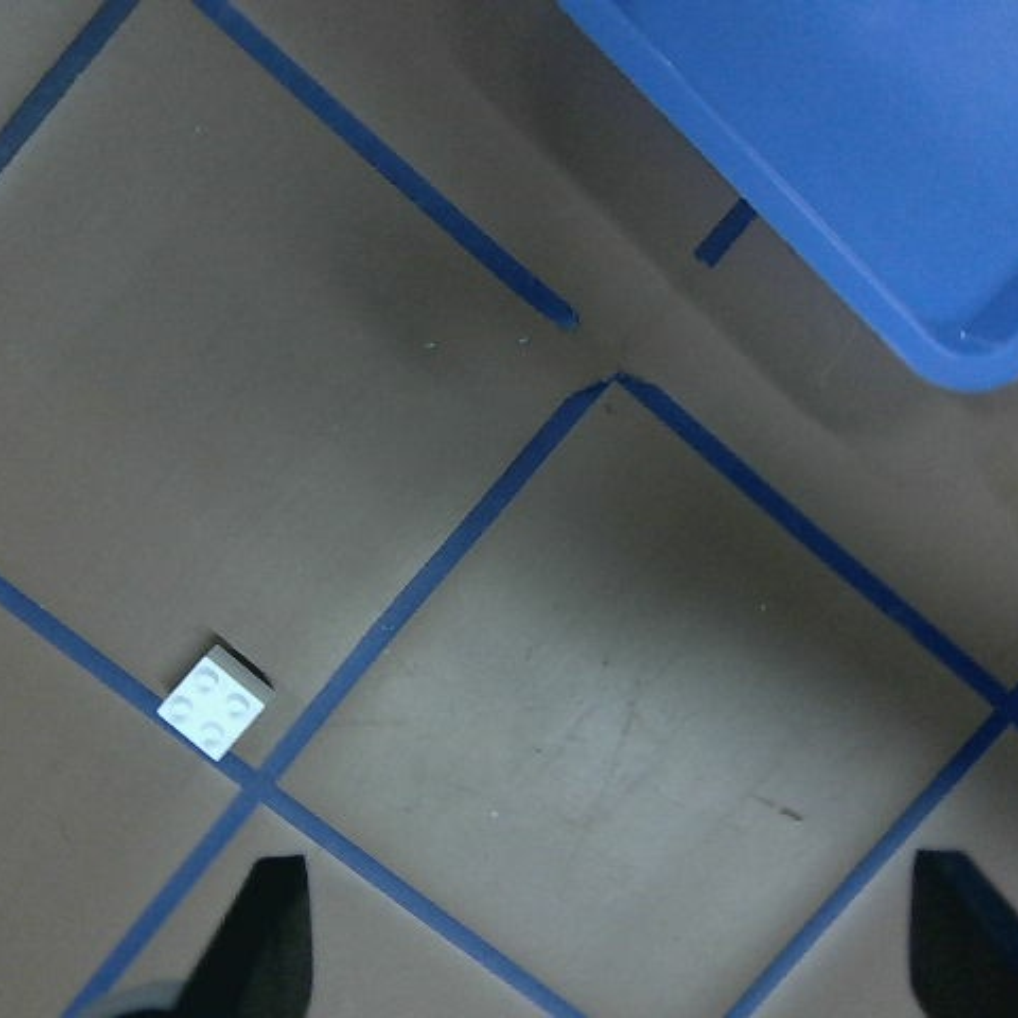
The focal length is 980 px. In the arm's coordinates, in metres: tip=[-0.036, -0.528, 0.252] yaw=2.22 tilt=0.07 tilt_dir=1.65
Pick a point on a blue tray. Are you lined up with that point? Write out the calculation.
Blue tray: at (968, 160)
Where the gripper would land: (532, 559)
Gap right in the image ~ 0.184 m
Gap up in the image ~ 0.167 m
Image right, in the arm's axes = (cos(yaw), sin(yaw)) = (cos(2.22), sin(2.22)) = (-0.605, 0.797)
Image up, in the arm's axes = (-sin(yaw), cos(yaw)) = (-0.797, -0.605)
Move = gap right * image right + gap up * image up = 0.184 * (-0.605, 0.797) + 0.167 * (-0.797, -0.605) = (-0.244, 0.046) m
New position = tip + move = (-0.036, -0.528) + (-0.244, 0.046) = (-0.280, -0.482) m
Distance to move = sqrt((-0.244)**2 + 0.046**2) = 0.248 m
Lined up (within 0.02 m)? 0.248 >= 0.02, so no
